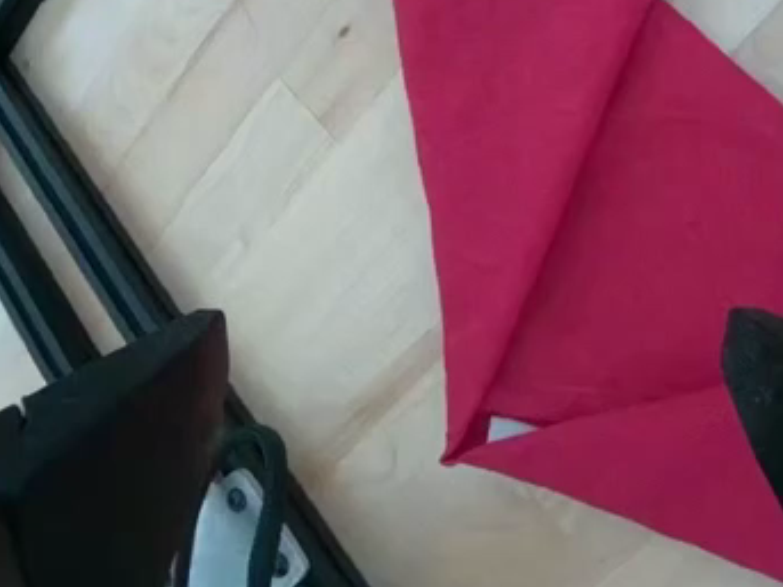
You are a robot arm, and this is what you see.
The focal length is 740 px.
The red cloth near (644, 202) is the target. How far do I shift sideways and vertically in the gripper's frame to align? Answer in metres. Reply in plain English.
To line the gripper up with the red cloth near (644, 202) in its own frame, it should move 0.066 metres right and 0.023 metres down.

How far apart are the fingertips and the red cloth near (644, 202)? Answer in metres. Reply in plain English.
Measured at the fingertips, my distance to the red cloth near (644, 202) is 0.153 metres.

